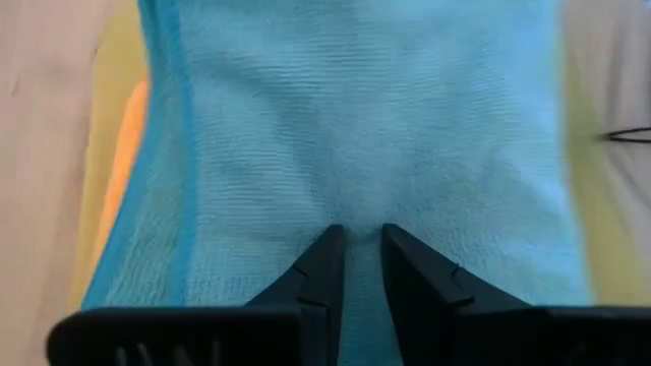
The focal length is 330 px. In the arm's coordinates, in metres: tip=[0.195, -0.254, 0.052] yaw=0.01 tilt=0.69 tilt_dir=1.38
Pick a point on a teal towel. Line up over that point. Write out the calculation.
Teal towel: at (355, 207)
Going straight down, the gripper lands at: (358, 244)
Gap right in the image: about 0.000 m
Gap up in the image: about 0.012 m
Image right, in the arm's axes = (cos(yaw), sin(yaw)) = (cos(0.01), sin(0.01)) = (1.000, 0.010)
Image up, in the arm's axes = (-sin(yaw), cos(yaw)) = (-0.010, 1.000)
Move = gap right * image right + gap up * image up = 0.000 * (1.000, 0.010) + 0.012 * (-0.010, 1.000) = (0.000, 0.012) m
Target = tip + move = (0.195, -0.254) + (0.000, 0.012) = (0.195, -0.242) m
Distance to move = sqrt(0.000^2 + 0.012^2) = 0.012 m
Lined up to begin with (within 0.02 m)? 0.012 < 0.02, so yes
